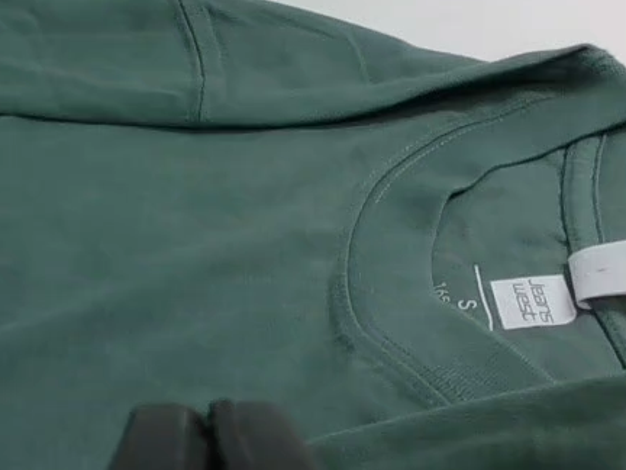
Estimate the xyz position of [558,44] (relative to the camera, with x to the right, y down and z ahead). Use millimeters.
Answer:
(87, -68, 479)

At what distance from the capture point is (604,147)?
422 millimetres

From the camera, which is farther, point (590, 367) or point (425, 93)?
point (425, 93)

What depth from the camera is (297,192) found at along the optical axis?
16.01 inches

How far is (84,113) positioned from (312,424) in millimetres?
167

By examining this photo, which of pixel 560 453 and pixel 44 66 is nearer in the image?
pixel 560 453

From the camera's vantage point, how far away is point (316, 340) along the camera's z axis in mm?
353

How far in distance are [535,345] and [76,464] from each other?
12.2 centimetres

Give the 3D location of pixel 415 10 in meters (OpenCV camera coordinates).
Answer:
(0.039, -0.085, 0.503)

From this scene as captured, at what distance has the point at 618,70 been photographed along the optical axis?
0.44 meters

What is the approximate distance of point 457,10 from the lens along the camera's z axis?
0.50 m

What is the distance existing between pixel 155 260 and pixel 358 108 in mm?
99

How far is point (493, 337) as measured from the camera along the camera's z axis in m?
0.35

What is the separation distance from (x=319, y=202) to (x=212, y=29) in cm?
11.3

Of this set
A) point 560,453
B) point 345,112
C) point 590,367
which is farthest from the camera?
point 345,112

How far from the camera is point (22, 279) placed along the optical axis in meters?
0.38

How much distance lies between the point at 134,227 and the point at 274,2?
138 millimetres

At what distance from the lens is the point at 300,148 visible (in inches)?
16.81

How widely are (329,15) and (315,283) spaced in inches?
6.01

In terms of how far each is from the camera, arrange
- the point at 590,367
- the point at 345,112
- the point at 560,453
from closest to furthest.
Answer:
the point at 560,453
the point at 590,367
the point at 345,112

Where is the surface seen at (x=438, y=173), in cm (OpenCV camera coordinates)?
(3.8, -1.9, 41.2)

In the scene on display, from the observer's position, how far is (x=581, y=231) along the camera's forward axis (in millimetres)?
388
